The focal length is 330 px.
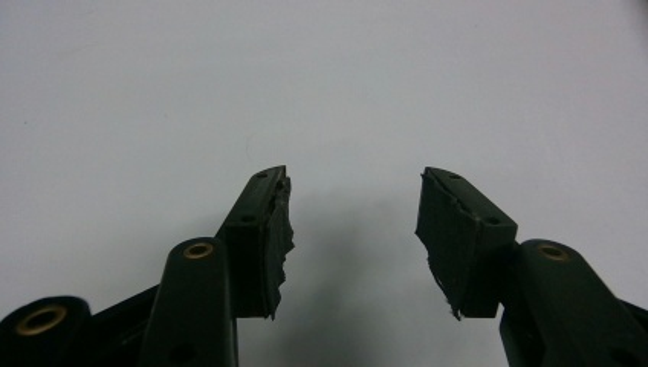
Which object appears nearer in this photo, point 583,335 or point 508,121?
point 583,335

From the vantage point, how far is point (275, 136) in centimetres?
17.0

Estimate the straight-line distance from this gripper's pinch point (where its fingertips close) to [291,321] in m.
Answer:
0.05

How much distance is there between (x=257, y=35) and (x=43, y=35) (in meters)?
0.14

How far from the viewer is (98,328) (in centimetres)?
6.1

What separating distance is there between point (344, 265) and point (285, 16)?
0.601 ft

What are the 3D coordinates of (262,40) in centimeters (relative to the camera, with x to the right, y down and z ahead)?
(-4.0, -9.3, 21.6)

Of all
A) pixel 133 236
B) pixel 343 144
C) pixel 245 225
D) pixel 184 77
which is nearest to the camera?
pixel 245 225

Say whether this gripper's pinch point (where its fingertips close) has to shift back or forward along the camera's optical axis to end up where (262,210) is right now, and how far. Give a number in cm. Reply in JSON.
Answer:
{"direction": "back", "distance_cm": 3.2}

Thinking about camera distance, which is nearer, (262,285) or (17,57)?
(262,285)

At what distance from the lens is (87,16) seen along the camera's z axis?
0.747ft

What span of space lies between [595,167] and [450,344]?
0.12 metres

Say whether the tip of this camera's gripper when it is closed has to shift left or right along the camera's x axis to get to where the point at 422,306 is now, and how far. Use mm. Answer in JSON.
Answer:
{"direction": "right", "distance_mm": 27}

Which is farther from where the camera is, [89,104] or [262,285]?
[89,104]

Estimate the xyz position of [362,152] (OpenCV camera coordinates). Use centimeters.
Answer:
(1.9, -1.6, 16.6)

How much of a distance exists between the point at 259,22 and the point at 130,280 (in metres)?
0.18

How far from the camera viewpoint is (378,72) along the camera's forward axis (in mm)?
200

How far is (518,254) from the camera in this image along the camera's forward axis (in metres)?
0.07

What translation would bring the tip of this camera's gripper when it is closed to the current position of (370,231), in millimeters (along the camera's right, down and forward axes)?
(10, 18, 30)

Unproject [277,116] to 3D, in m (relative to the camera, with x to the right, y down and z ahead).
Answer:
(-0.025, -0.036, 0.178)

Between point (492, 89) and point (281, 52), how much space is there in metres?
0.13

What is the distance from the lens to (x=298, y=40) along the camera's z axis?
0.22 meters

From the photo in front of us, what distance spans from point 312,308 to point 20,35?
254mm

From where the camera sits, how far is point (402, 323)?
121mm

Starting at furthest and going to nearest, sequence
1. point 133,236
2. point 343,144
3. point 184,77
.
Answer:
point 184,77 > point 343,144 > point 133,236

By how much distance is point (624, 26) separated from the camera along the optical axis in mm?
231

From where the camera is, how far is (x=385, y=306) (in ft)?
0.41
